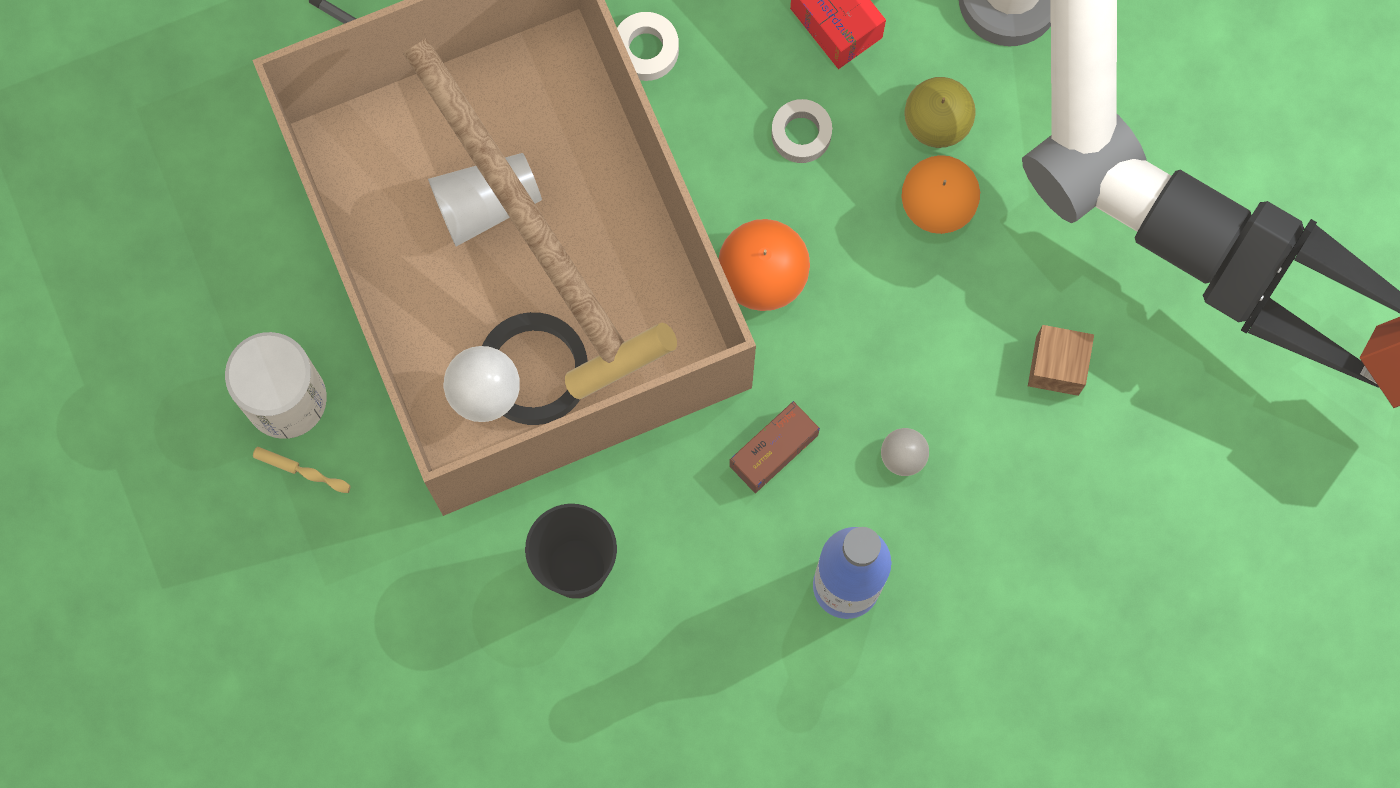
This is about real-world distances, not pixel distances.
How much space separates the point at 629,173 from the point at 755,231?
151 millimetres

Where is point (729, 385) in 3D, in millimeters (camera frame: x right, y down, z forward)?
(26, -7, 2372)

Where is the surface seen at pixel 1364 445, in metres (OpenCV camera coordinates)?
(0.597, 0.046, 2.415)

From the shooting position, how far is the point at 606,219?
2455 mm

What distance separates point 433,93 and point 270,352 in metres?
0.264

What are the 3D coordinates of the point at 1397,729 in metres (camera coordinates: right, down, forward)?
(0.613, 0.295, 2.361)

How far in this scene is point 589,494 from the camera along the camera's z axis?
2.405 metres

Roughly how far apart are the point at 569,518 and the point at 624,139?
0.375 metres

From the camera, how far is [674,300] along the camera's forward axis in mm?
2439

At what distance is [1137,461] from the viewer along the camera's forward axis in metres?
2.411

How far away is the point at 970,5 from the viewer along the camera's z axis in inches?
97.05

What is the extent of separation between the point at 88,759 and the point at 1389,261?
1.249 m

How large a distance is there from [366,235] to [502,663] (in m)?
0.411

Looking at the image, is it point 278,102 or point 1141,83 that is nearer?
point 278,102

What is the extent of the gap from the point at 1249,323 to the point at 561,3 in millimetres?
688

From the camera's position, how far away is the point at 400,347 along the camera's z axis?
2.430 m

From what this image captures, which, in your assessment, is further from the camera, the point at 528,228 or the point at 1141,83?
the point at 1141,83

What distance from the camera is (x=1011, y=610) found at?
2383 millimetres

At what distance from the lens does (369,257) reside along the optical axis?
244.7 centimetres

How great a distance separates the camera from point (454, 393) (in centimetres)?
234.0
